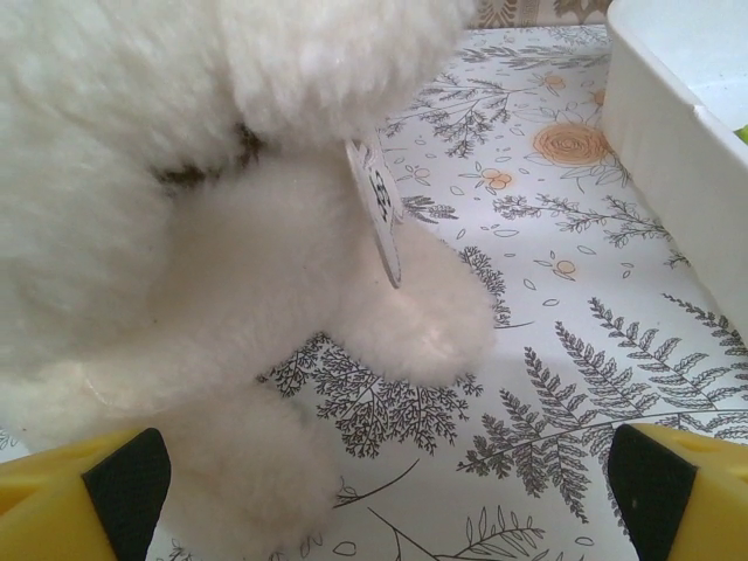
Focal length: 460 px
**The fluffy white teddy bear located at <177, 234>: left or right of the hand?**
Left.

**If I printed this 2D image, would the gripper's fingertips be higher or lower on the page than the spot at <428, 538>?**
Higher.

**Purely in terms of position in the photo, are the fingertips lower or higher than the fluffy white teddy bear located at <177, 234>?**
Lower.

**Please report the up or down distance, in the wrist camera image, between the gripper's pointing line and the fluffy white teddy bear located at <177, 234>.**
Up: 46 millimetres.

